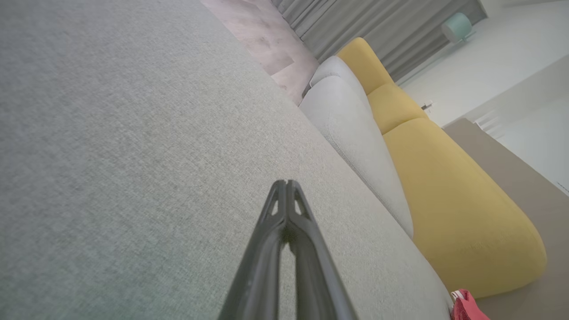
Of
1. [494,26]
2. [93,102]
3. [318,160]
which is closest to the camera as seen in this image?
[93,102]

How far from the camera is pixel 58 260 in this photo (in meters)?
0.092

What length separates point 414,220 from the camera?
880 mm

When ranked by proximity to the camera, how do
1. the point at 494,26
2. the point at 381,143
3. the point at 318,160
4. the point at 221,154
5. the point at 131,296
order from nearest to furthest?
the point at 131,296 → the point at 221,154 → the point at 318,160 → the point at 381,143 → the point at 494,26

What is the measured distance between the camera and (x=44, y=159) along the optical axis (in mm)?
104

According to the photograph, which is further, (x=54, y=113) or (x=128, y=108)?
(x=128, y=108)

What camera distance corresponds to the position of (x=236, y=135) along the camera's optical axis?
214 millimetres

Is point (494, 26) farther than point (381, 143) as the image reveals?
Yes

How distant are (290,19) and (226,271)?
12.444 ft

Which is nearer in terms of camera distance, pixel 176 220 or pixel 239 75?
pixel 176 220

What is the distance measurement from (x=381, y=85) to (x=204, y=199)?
2.840 m

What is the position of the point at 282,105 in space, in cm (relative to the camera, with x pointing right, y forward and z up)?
(-0.3, 34.6, 10.2)

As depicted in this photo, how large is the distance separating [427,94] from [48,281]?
2.878 m

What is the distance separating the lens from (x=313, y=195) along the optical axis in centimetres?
25.8

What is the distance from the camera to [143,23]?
0.205 m

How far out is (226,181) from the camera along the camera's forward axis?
0.178 m

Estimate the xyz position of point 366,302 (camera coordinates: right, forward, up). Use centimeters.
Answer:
(9.0, 23.2, -14.6)

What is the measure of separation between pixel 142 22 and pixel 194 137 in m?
0.138

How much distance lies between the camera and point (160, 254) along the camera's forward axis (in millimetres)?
122

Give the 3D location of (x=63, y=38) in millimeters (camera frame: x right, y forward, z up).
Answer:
(-152, 138, 89)

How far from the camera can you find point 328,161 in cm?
35.7

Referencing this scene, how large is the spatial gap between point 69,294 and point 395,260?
386 millimetres

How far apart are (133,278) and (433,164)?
124.7cm
